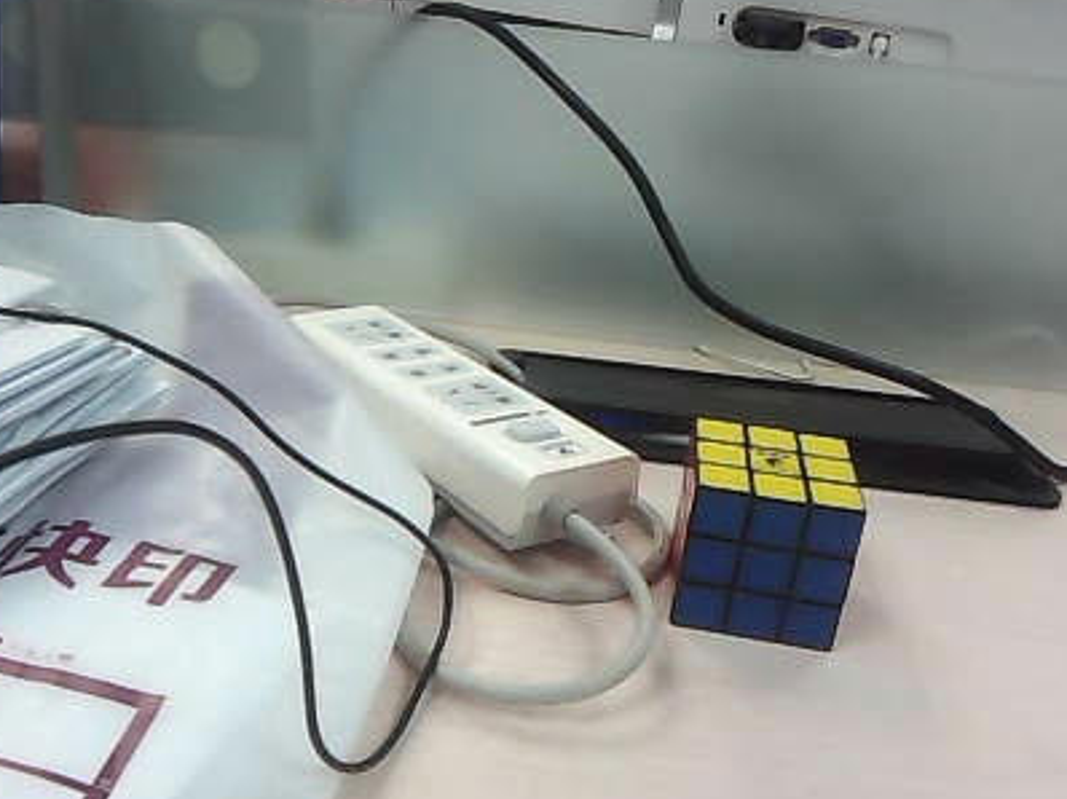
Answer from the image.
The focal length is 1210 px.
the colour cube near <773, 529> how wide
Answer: Maybe 5.9 centimetres.
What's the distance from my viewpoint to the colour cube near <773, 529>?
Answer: Depth: 41.6 centimetres.
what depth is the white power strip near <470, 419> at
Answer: 48.2 centimetres.
